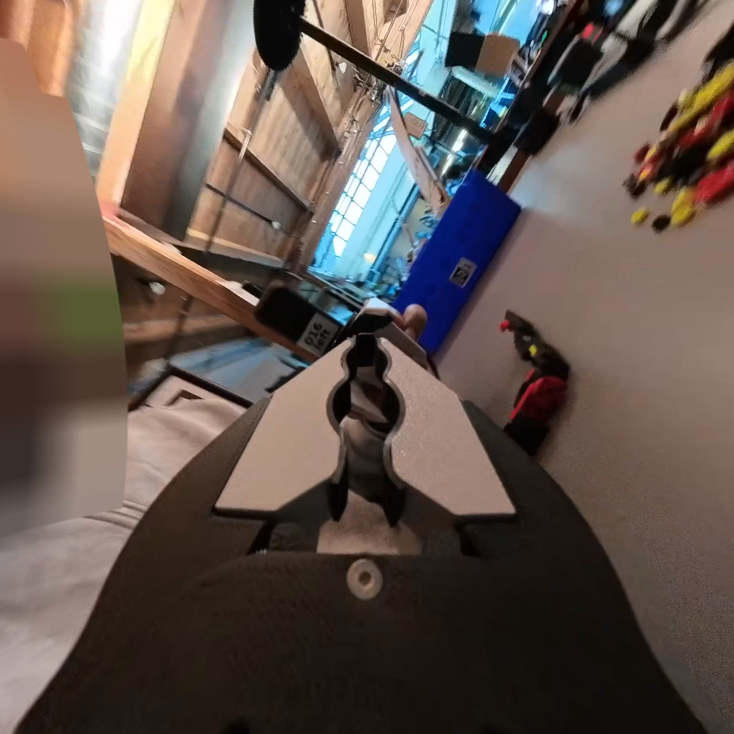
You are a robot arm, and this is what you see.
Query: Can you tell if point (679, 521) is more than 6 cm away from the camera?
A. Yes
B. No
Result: A
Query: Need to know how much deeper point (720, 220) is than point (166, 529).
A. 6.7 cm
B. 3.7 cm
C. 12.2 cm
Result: A
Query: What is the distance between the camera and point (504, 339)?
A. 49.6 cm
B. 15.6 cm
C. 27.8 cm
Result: C
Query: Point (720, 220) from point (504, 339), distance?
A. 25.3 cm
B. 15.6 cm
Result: B
